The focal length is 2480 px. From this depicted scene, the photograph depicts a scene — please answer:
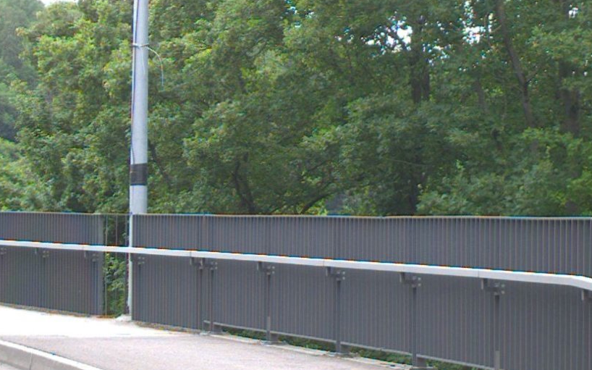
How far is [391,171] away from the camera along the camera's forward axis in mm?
32812

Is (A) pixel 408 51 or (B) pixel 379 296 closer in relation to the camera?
(B) pixel 379 296

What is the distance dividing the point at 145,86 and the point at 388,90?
4009 millimetres

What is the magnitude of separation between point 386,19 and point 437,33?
2.81 feet

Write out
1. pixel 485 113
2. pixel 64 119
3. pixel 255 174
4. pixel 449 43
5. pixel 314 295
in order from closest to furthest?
pixel 314 295 → pixel 485 113 → pixel 449 43 → pixel 255 174 → pixel 64 119

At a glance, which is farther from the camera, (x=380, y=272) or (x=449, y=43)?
(x=449, y=43)

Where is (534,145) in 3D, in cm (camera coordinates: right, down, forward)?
(284, -46, 2960)

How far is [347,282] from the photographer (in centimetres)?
2356

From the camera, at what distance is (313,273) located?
24.6 metres

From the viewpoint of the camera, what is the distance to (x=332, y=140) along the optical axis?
3755cm

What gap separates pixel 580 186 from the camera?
29183 mm

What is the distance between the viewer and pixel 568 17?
97.7ft

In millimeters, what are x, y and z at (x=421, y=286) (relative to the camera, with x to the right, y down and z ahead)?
(1082, 867, 21365)

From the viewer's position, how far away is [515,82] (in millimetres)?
30447

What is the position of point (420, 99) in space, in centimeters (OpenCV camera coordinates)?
(153, -104, 3073)

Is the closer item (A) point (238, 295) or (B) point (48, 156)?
(A) point (238, 295)

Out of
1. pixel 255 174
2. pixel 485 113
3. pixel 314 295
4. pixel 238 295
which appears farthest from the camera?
pixel 255 174

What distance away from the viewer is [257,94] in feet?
111

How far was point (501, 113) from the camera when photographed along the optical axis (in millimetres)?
29519

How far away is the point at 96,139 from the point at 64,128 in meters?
0.58

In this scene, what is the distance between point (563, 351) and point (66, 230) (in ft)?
52.1

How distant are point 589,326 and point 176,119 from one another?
19465 millimetres

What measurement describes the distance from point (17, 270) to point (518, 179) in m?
8.93
